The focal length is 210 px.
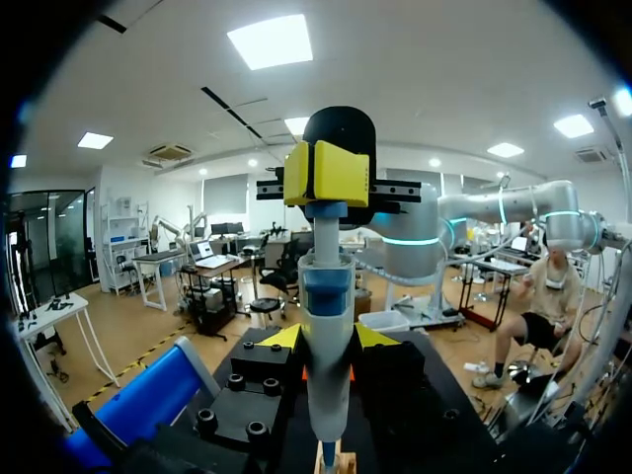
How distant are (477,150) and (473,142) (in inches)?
18.70

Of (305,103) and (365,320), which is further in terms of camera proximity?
(305,103)

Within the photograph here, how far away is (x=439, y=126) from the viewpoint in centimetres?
246.6

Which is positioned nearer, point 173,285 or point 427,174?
point 173,285

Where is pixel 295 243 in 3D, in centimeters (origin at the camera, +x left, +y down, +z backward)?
(38.3, -4.3, -261.5)

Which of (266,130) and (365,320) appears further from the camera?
(266,130)

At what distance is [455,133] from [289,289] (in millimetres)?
3821

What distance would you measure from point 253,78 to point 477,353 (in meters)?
3.416

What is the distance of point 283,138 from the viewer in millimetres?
3312

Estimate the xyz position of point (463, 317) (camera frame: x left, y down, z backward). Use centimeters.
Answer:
(-160.2, 82.4, -196.9)

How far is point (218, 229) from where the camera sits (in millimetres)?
5360

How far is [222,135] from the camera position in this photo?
2781 millimetres

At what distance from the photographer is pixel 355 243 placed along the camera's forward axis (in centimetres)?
357.4

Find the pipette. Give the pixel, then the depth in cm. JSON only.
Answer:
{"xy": [326, 327], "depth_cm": 11.5}

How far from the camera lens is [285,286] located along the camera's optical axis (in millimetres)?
2100

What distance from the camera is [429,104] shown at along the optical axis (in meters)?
1.899

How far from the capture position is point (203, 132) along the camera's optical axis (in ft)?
8.204

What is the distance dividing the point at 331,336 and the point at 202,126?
3360mm
